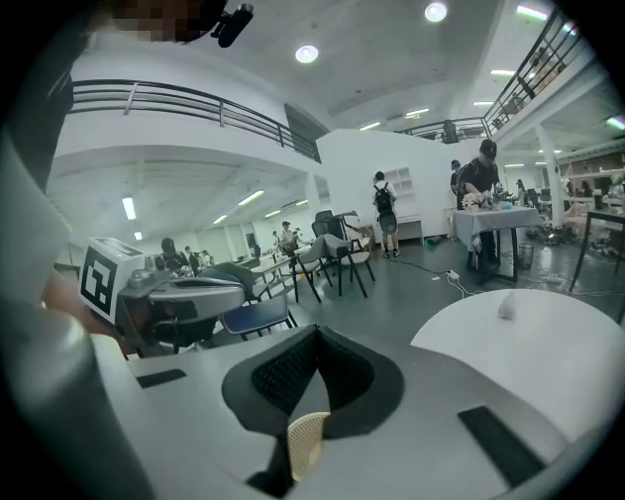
[request] 1 m — is the spot at column 353, row 298 closer than that to the camera? Reply YES or NO.
[reply] NO.
[request] What's the depth of the spot at column 249, row 179 in this frame?
[reply] 3.63 m.
[request] Give me the range from the camera to the spot at column 256, row 127.
[reply] 2.64 m.
[request] Check: the spot at column 233, row 177 nearer than 1.4 m to camera? Reply YES or NO.
[reply] NO.
[request] Farther one, the spot at column 368, row 276 or the spot at column 228, row 195?
[reply] The spot at column 228, row 195.
[request] So how far away from us is the spot at column 452, row 300 in this picture?
[reply] 1.10 m.
[request] Estimate the real-world distance between the spot at column 228, row 195 and the spot at column 368, row 276.
[reply] 4.43 m.
